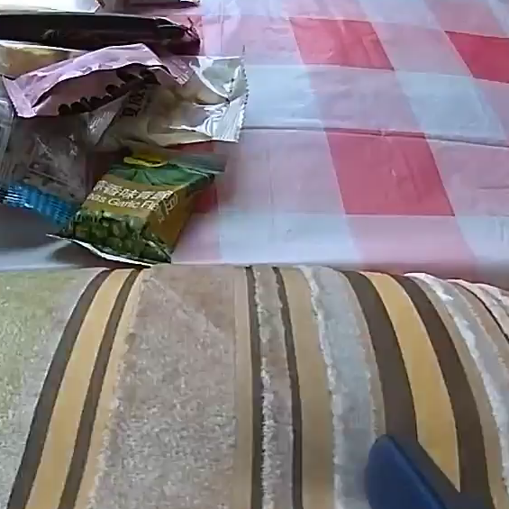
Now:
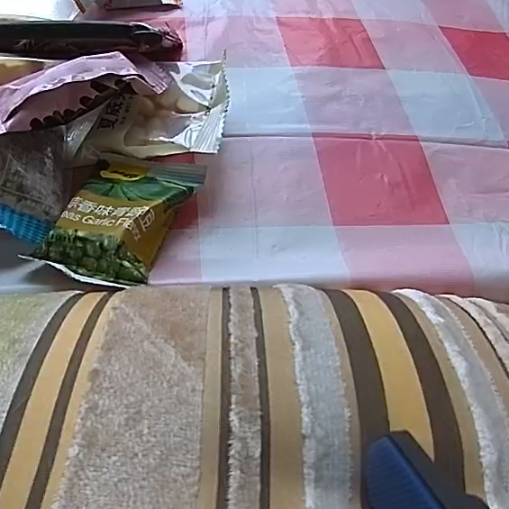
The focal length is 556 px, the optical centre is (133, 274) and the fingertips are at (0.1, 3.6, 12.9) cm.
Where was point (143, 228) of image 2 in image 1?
[167, 211]
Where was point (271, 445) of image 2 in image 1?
[301, 401]
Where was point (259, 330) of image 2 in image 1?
[283, 301]
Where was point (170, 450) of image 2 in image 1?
[207, 402]
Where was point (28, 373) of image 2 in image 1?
[66, 337]
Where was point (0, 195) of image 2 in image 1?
[27, 177]
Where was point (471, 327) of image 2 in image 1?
[478, 307]
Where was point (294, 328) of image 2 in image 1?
[315, 301]
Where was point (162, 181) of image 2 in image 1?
[184, 168]
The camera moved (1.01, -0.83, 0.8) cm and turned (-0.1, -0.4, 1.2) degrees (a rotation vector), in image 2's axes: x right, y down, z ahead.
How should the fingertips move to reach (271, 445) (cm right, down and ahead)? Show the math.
Same point in image 1: (301, 401)
Lens distortion: too large to triangulate
Estimated depth ≈ 11.0 cm
Right of the camera ≈ 2.9 cm
Down from the camera ≈ 3.6 cm
From the fingertips = (right, down, depth) - fingertips = (2.9, 3.6, 11.0) - (0.1, 3.6, 12.9) = (2.8, 0.0, -1.9) cm
Is that point where the fingertips would close? maybe
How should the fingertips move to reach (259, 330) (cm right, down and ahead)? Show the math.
Same point in image 1: (283, 301)
Lens distortion: small
With the camera's turn undone = (283, 301) rotated by (0.1, 0.4, -1.2) degrees = (288, 297)
Shift in y = 297 - 330 = -33 px
Pixels from centre = 297 - 274 = 23 px
Depth = (focal length · move down - pixels from centre · move ahead) / shift = (556 · (-0.83) - 23 · 0.8) / (-33) = (-461.48 - 18.4) / (-33) = -479.88 / (-33) = 14.5 cm
Right of the camera = (x - centre x) · depth / focal length = (259 - 133) · 14.5 / 556 = 3.3 cm
Down from the camera = (y - centre y) · depth / focal length = (330 - 274) · 14.5 / 556 = 1.5 cm
From the fingertips = (right, down, depth) - fingertips = (3.3, 1.5, 14.5) - (0.1, 3.6, 12.9) = (3.2, -2.1, 1.6) cm
Is that point where the fingertips would close? no
